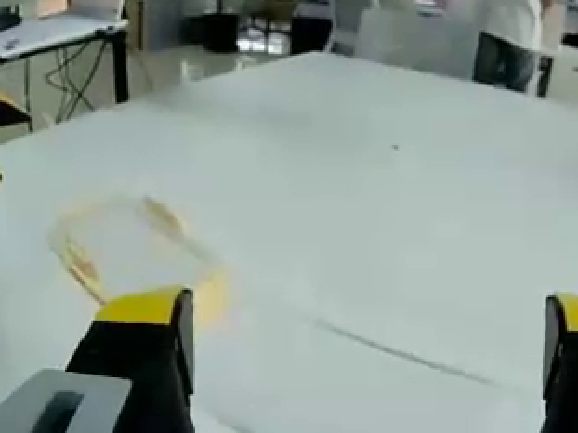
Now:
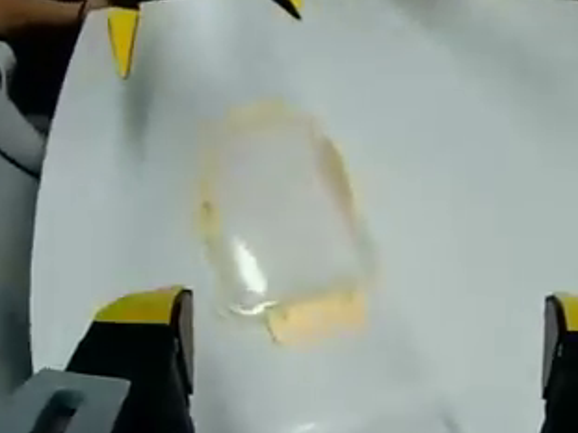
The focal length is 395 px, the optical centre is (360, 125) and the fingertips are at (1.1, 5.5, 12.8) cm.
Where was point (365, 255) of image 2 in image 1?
[209, 260]
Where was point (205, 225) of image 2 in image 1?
[90, 282]
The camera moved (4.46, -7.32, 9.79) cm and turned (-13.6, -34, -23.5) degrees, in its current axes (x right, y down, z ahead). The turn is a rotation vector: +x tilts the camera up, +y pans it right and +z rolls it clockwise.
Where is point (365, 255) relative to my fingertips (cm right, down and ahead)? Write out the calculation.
Match in image 1: (209, 260)
Lens distortion: noticeable, but triangulation still works here
Without the rotation = (209, 260) rotated by (13.6, 34, 23.5) degrees = (429, 139)
Shift in y = 139 − 255 = -116 px
Pixels from centre = 139 − 125 = 14 px
Depth = (focal length × move down − pixels from centre × move ahead) / shift = (395 × (-7.32) − 14 × 9.79) / (-116) = (-2891.4 − 137.06) / (-116) = -3028.46 / (-116) = 26.1 cm
Right of the camera ≈ 0.3 cm
Down from the camera ≈ 8.9 cm
Offset = (right, down, depth) − fingertips = (0.3, 8.9, 26.1) − (1.1, 5.5, 12.8) = (-0.8, 3.4, 13.3) cm
Would the fingertips close on that exact spot? no
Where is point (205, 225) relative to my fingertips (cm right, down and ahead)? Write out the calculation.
Match in image 1: (90, 282)
Lens distortion: too large to triangulate
Depth ≈ 24.8 cm
Right of the camera ≈ -10.6 cm
Down from the camera ≈ 6.8 cm
Offset = (right, down, depth) − fingertips = (-10.6, 6.8, 24.8) − (1.1, 5.5, 12.8) = (-11.7, 1.3, 12.0) cm
Would the fingertips close on that exact spot? no
